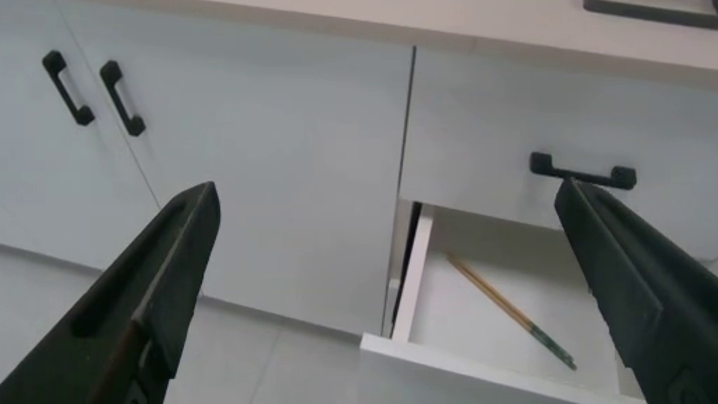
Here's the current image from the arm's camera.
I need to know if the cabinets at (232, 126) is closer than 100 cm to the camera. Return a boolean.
True

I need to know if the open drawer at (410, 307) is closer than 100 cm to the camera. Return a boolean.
True

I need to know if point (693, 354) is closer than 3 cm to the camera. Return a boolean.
False

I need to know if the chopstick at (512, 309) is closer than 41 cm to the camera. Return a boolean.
False

